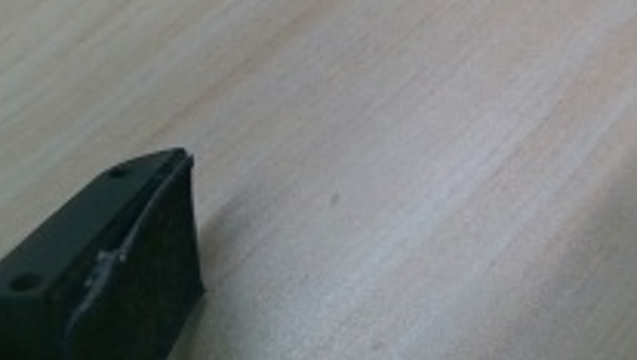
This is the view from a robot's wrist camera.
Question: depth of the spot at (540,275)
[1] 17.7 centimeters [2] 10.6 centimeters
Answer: 2

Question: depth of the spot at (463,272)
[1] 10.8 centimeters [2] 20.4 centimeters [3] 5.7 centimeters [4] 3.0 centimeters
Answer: 1

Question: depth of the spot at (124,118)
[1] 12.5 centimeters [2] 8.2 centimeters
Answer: 1

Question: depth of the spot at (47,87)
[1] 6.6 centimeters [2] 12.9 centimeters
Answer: 2

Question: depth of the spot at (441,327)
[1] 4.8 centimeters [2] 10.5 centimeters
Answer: 2

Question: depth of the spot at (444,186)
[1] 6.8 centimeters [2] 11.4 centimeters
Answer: 2

